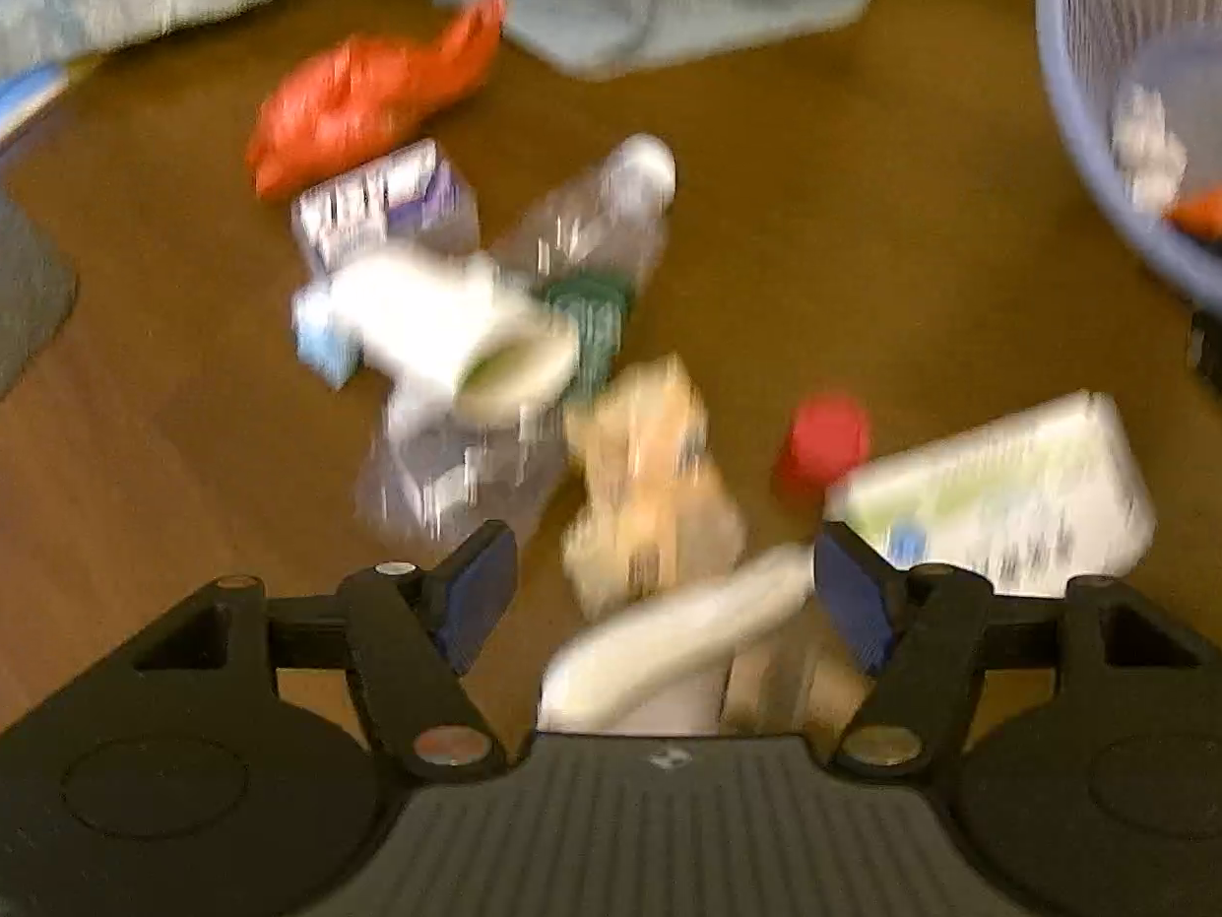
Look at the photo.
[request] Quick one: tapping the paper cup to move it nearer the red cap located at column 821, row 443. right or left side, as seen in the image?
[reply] left
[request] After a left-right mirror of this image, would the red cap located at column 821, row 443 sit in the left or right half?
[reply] left
